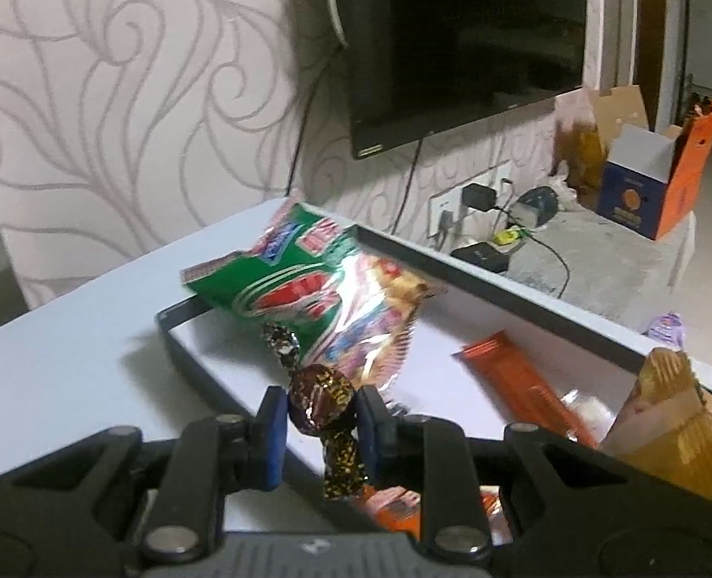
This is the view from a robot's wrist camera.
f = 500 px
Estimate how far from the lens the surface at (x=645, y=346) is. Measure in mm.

Roughly 307 mm

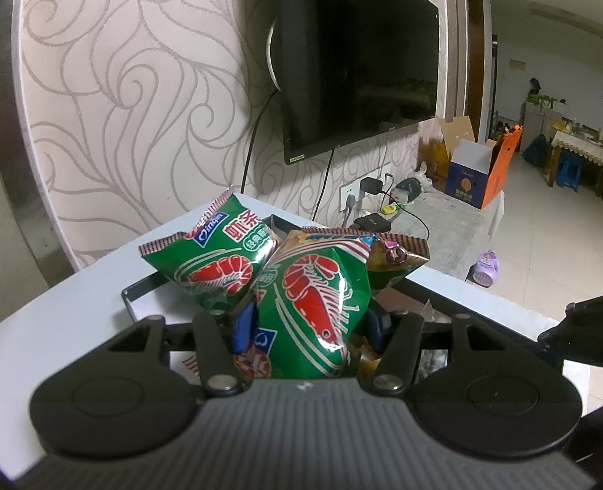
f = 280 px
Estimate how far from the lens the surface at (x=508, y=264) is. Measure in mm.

Roughly 1466 mm

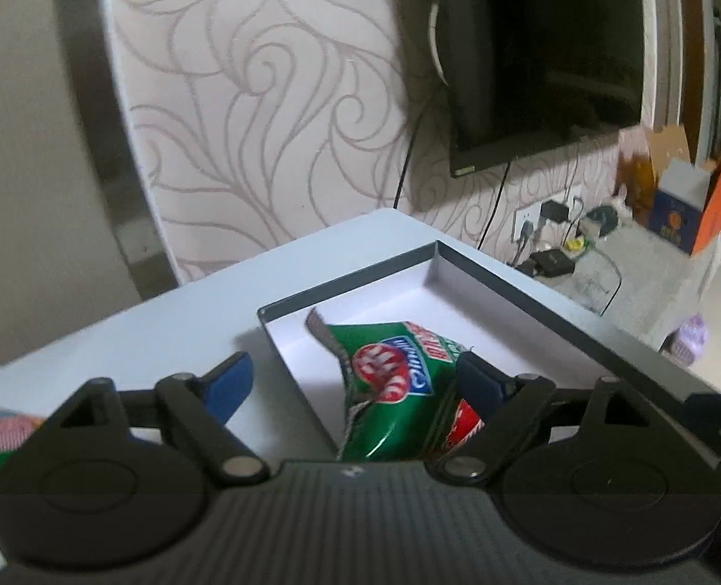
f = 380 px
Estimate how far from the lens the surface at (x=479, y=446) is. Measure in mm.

Roughly 67 mm

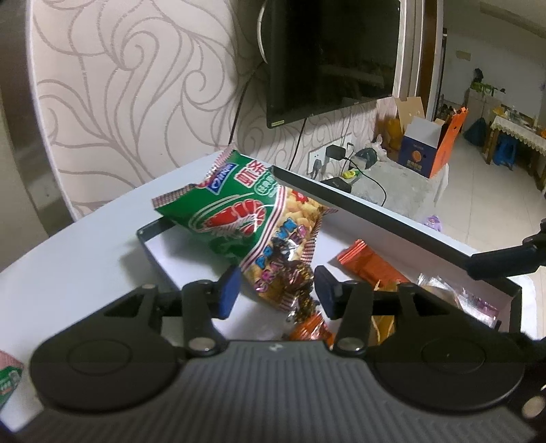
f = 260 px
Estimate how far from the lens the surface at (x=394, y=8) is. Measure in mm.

Roughly 789 mm

